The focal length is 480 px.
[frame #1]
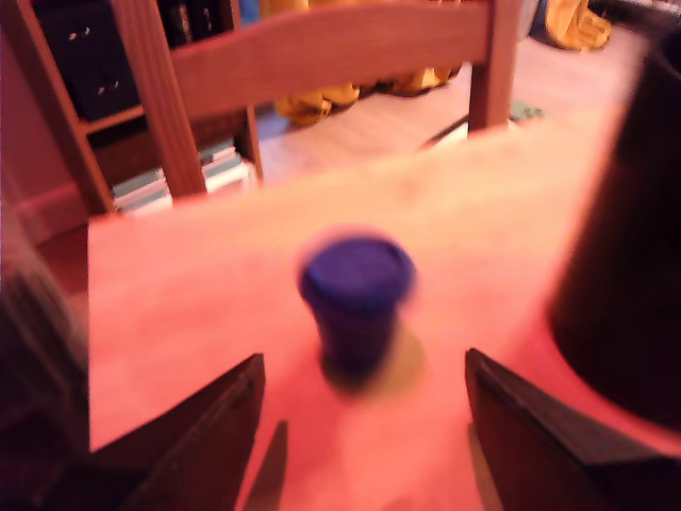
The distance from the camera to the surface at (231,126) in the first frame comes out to 118.5 centimeters.
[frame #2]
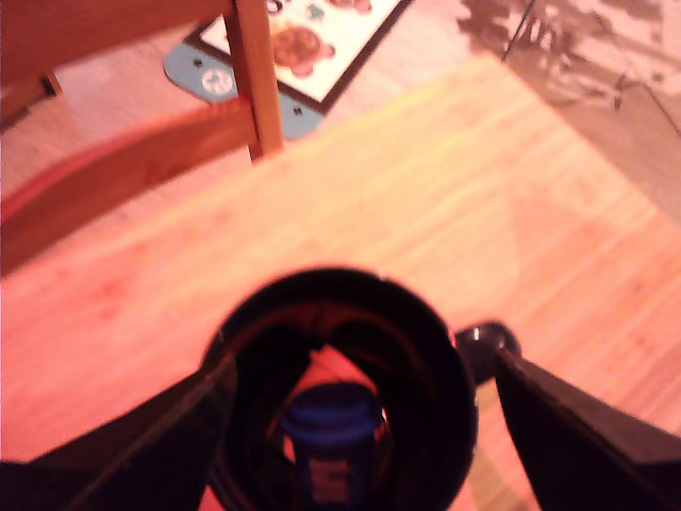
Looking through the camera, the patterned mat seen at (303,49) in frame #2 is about 135.1 centimeters away.
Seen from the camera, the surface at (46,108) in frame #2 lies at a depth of 116.2 centimeters.
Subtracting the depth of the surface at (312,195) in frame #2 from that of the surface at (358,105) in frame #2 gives 101.9 centimeters.
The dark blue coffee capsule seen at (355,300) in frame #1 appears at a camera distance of 13.4 centimeters.
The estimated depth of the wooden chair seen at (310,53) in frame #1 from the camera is 38.3 centimeters.
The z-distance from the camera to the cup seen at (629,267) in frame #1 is 13.2 centimeters.
